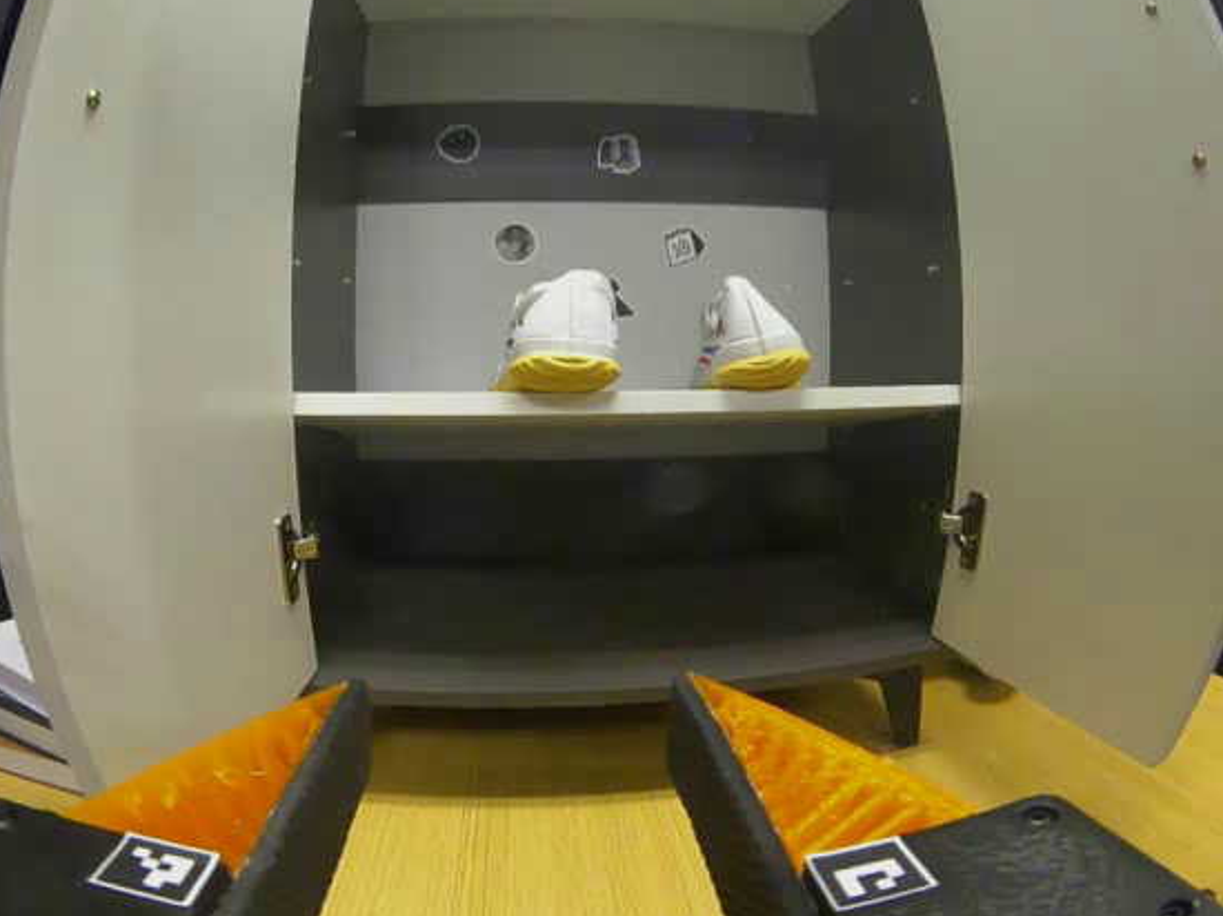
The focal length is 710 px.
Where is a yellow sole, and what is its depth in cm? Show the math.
Pixel: (545, 370)
Edge pixels: (501, 373), (619, 373)
Apparent span = 619 - 501 = 118 px
True span ≈ 7.4 cm
Depth = focal length · true span / apparent span = 710 · 7.4 / 118 = 44.5 cm
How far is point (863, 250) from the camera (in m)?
0.645
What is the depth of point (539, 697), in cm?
49.1
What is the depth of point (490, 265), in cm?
76.3
